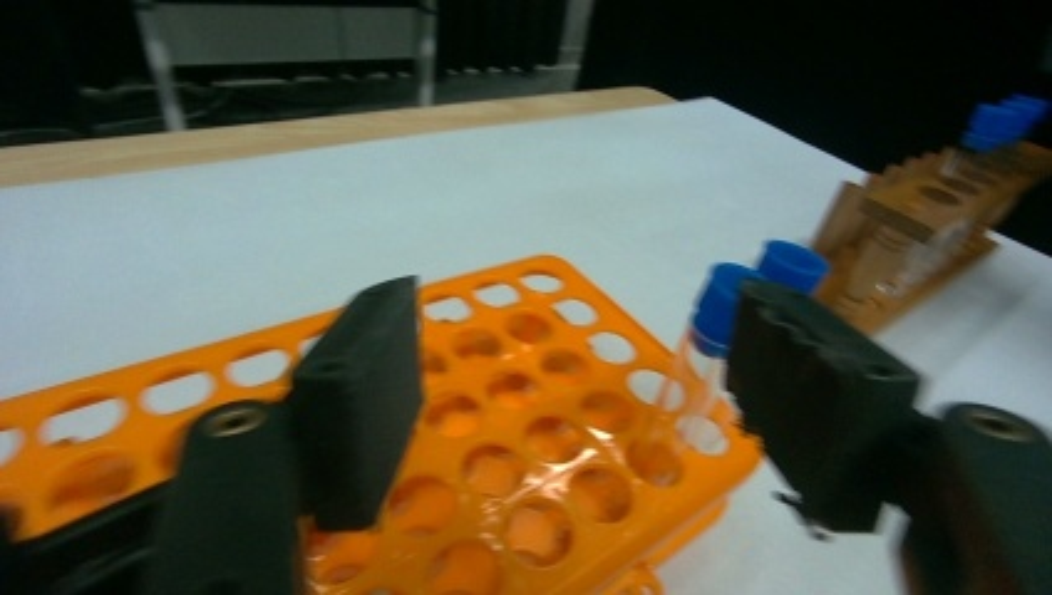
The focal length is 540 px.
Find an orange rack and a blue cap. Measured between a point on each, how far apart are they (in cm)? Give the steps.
Orange rack: pixel (524, 514), depth ≈ 14.9 cm
Blue cap: pixel (795, 266), depth ≈ 13.6 cm
Gap across the image ≈ 9.6 cm
Depth gap = 14.9 − 13.6 = 1.3 cm
Distance = √(gap across the image² + depth gap²) = √(9.6² + 1.3²) = 9.7 cm
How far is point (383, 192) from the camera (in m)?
0.357
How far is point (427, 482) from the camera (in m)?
0.152
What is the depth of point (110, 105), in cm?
170.0
